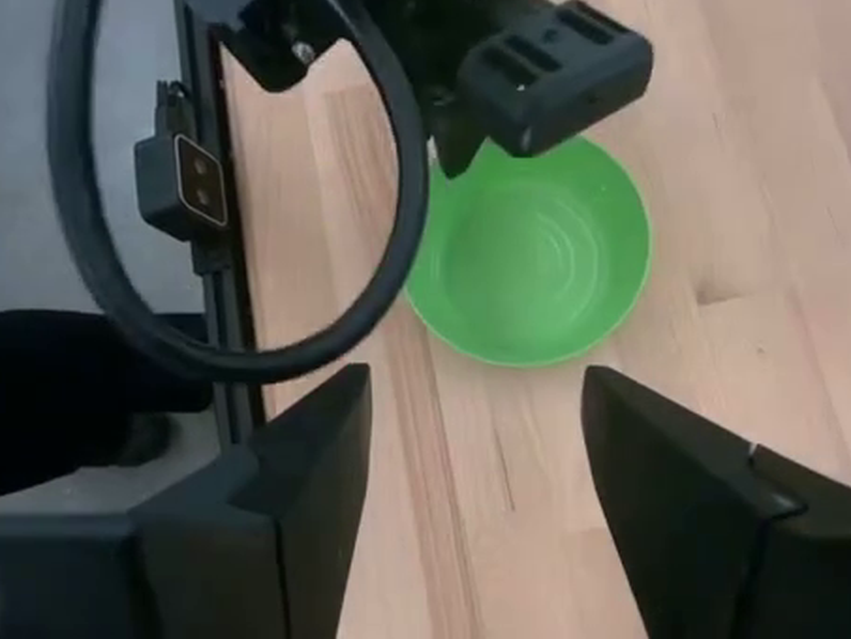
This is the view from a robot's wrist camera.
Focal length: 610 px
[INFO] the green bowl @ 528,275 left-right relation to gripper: Right
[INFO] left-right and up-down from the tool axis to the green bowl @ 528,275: Right 0.044 m and down 0.046 m
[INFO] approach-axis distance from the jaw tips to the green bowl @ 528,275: 0.218 m
